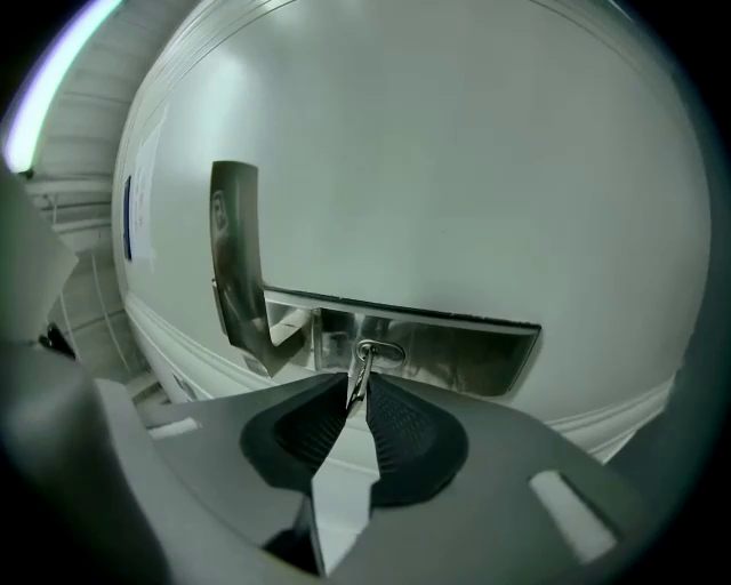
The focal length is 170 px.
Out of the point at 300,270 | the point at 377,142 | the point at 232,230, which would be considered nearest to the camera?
the point at 232,230

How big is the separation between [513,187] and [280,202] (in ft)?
0.589

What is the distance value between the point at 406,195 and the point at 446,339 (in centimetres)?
10.7

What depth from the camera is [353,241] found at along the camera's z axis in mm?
124

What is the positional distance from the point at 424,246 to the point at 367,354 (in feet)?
0.304

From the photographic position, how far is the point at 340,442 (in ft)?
0.563

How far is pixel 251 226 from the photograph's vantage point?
0.260 ft

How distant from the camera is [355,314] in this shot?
5.03 inches

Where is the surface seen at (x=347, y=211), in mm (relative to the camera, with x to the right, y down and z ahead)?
(-13, -57, 119)

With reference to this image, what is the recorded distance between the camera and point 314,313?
0.434ft

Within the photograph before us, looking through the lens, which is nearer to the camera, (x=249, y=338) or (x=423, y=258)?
(x=249, y=338)

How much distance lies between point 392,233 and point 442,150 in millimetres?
70

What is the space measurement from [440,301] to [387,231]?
0.063 meters

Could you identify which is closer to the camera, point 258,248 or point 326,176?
point 258,248

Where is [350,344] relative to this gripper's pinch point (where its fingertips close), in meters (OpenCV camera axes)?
(-0.005, -0.009, 0.029)

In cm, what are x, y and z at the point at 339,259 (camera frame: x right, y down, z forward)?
(-1.9, -2.3, 12.9)

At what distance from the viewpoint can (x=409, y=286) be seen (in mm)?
123

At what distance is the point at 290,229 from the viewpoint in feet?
0.432

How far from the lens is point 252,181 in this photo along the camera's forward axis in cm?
7.2

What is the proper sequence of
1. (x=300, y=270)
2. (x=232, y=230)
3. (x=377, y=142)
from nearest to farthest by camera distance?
1. (x=232, y=230)
2. (x=377, y=142)
3. (x=300, y=270)

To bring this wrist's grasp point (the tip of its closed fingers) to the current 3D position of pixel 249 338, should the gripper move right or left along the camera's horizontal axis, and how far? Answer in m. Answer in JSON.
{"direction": "left", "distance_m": 0.062}

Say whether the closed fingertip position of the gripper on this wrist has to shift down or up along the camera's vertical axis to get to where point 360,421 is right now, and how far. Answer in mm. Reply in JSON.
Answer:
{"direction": "down", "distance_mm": 96}

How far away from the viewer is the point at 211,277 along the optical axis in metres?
0.170

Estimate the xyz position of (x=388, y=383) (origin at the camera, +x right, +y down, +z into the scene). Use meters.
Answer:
(0.013, 0.053, 0.090)

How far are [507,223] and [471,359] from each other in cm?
10.6

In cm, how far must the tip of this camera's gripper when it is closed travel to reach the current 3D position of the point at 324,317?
4.8

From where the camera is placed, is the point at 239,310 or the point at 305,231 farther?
the point at 305,231
